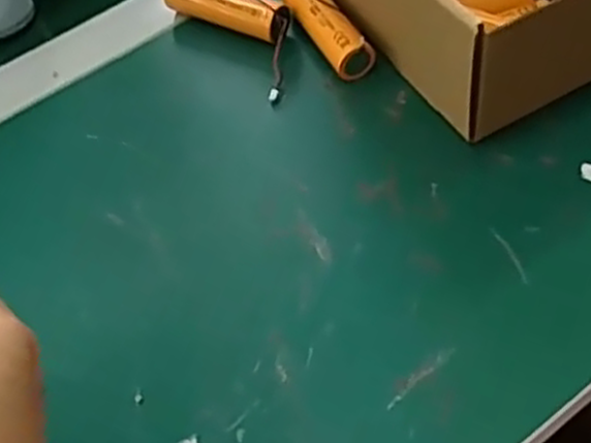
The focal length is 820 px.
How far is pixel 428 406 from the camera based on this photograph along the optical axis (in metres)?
0.32

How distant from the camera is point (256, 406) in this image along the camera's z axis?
33.5 centimetres

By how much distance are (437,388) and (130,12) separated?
0.29 m

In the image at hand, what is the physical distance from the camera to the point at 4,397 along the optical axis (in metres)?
0.21

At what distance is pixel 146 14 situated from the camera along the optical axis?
480mm

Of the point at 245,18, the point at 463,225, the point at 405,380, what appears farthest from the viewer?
the point at 245,18

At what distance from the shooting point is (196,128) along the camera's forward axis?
1.402 feet

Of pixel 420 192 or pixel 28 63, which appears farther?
pixel 28 63

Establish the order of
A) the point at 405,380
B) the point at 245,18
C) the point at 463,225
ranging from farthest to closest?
the point at 245,18 → the point at 463,225 → the point at 405,380

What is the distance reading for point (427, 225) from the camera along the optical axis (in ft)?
1.23

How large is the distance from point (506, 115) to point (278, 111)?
0.12 metres

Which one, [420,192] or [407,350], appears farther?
[420,192]

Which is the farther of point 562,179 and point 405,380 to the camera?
point 562,179

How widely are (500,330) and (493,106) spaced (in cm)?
11.0

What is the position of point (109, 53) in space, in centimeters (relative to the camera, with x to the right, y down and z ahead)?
(-10.5, -9.5, 47.2)

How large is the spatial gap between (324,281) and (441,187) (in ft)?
0.24

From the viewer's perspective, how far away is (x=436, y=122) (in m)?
0.41

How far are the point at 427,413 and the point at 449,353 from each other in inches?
1.11

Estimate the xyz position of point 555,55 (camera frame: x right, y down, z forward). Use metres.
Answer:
(0.120, -0.077, 0.372)

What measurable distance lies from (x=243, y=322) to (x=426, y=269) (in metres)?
0.08

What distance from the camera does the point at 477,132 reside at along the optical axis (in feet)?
1.29

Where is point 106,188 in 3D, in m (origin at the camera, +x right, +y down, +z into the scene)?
(-0.092, -0.016, 0.407)

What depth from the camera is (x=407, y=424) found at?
12.62 inches
